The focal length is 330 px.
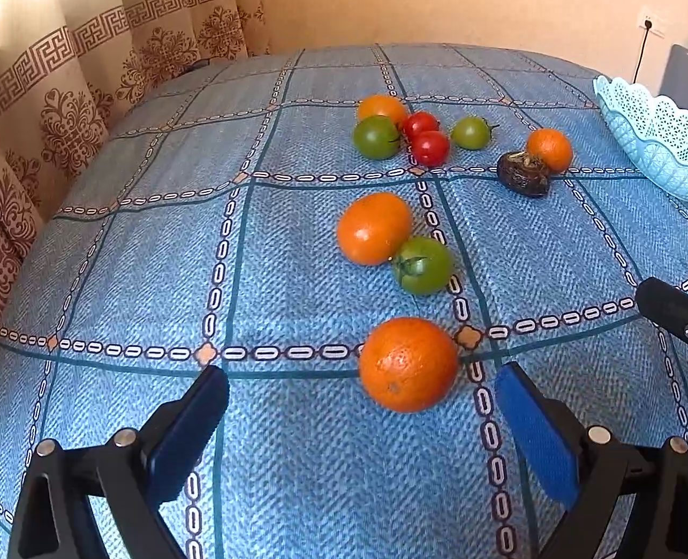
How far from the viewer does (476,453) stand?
11.5 centimetres

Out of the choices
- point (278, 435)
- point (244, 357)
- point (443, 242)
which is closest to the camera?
point (278, 435)

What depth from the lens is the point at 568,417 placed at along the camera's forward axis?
6.8 cm

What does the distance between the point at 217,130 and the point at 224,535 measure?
32.1cm

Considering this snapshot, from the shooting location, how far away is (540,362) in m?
0.135

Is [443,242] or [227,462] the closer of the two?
[227,462]

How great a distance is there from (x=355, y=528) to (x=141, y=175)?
0.310 m

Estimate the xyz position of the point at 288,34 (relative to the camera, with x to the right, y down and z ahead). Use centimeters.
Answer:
(-20.3, -83.8, 89.0)

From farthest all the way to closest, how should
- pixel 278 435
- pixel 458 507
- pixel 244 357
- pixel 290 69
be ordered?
pixel 290 69 > pixel 244 357 > pixel 278 435 > pixel 458 507

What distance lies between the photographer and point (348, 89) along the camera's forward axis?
316 millimetres

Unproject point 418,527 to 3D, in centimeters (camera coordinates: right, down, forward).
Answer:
(2.8, 9.7, 9.9)

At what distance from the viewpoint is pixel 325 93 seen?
0.310 meters

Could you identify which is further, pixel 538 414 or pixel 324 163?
pixel 324 163

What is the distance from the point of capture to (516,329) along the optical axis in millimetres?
146

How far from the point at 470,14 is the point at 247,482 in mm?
1275

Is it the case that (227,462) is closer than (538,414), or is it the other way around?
(538,414)

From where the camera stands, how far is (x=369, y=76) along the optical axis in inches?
13.32

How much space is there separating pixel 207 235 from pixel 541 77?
47.2 cm

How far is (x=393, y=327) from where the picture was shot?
119 millimetres

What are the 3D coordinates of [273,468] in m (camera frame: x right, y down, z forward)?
(-0.030, 0.077, 0.117)

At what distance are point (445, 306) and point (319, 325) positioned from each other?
6.3 cm

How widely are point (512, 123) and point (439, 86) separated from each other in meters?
0.099

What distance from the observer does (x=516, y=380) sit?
0.090 m
